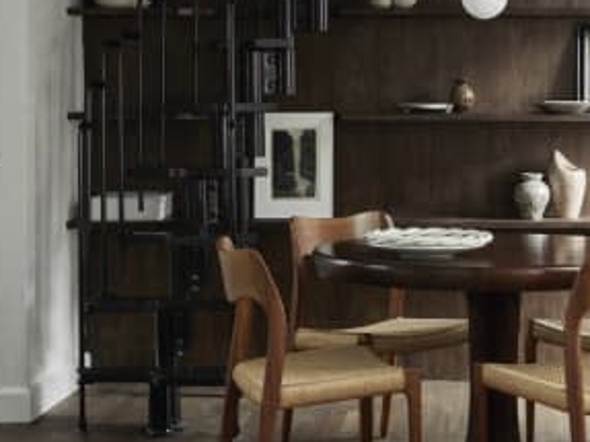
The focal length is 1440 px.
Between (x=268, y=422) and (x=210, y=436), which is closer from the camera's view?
(x=268, y=422)

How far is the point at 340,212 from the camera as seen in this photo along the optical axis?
674cm

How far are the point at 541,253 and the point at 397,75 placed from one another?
7.44 ft

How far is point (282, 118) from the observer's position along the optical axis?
670cm

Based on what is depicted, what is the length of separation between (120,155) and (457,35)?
5.37 feet

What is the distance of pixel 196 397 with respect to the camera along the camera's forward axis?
252 inches

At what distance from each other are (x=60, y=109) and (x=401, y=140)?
153 cm

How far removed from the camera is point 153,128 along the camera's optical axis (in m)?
6.74

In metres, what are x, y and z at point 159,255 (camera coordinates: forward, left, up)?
(6.76, 0.61, -0.16)

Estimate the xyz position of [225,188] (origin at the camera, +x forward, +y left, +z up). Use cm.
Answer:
(612, 29, 14)

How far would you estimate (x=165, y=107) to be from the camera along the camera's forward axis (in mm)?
6492

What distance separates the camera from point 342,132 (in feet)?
22.1

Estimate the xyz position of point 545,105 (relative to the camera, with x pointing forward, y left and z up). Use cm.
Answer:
(641, -113, 52)

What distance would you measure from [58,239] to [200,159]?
770 mm

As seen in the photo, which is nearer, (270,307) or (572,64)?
(270,307)

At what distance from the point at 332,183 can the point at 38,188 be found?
4.43 ft

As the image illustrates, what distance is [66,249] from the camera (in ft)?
21.3

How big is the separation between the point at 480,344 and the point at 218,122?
1896mm

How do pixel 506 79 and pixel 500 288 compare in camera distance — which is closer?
pixel 500 288

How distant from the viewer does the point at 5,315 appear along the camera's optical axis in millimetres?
6043

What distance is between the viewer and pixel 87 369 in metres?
5.85
